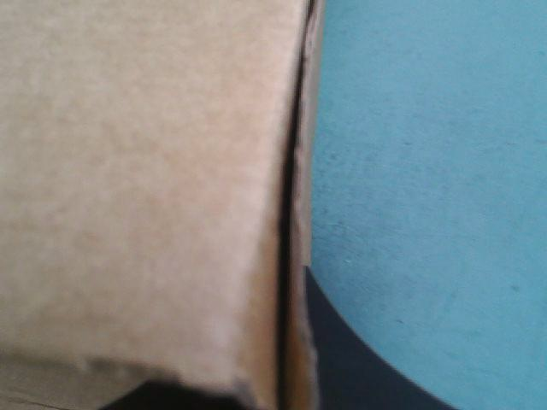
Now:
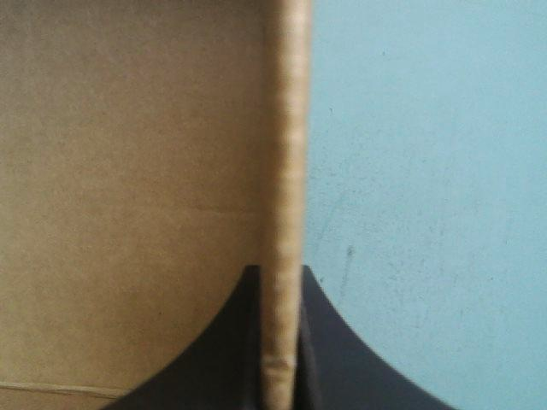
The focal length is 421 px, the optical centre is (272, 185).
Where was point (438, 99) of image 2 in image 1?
out of view
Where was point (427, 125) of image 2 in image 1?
out of view
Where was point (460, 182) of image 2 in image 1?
out of view
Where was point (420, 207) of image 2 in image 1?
out of view
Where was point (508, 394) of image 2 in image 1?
out of view
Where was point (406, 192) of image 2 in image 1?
out of view
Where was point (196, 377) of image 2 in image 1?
on the gripper
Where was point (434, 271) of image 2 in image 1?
out of view
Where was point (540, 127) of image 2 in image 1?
out of view
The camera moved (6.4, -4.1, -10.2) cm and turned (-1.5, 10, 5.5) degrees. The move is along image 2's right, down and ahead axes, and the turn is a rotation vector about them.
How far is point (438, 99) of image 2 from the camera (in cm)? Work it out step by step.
In image 1: out of view, so can't triangulate
Depth ≈ 44.3 cm
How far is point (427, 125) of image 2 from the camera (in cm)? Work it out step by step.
In image 1: out of view, so can't triangulate
Depth ≈ 43.5 cm
